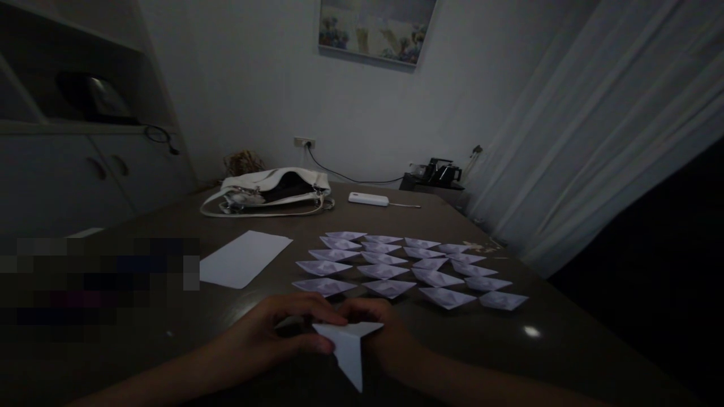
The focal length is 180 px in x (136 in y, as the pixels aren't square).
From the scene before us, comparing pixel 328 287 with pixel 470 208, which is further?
pixel 470 208

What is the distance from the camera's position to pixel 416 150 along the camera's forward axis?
4.735 feet

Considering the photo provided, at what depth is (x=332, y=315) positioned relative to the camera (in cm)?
17.9

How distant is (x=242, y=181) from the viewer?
1.756 feet

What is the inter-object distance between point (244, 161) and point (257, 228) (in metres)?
1.02

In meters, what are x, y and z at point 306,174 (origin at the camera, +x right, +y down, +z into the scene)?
(-0.186, -0.129, 0.568)

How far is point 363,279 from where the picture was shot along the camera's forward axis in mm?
306

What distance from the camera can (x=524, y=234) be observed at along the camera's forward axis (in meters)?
1.00

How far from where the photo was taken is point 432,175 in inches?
56.44

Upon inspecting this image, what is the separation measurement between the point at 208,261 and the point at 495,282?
52.0 centimetres

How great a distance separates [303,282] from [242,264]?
12.1 cm

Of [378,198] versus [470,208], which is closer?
[378,198]

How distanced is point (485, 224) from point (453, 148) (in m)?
0.81

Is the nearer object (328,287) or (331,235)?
(328,287)

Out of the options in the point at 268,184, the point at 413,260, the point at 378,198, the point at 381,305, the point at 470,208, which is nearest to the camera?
the point at 381,305

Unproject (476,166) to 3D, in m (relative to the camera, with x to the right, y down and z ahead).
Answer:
(0.922, -0.432, 1.504)

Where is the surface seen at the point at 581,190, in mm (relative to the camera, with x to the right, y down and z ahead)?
(977, -91, 819)

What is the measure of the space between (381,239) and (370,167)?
120.4cm

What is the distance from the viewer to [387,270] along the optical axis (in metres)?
0.33

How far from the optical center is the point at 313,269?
0.30 m

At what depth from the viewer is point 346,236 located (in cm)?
40.7

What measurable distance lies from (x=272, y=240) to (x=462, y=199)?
1633 mm

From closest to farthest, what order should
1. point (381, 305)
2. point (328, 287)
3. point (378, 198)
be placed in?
point (381, 305) → point (328, 287) → point (378, 198)
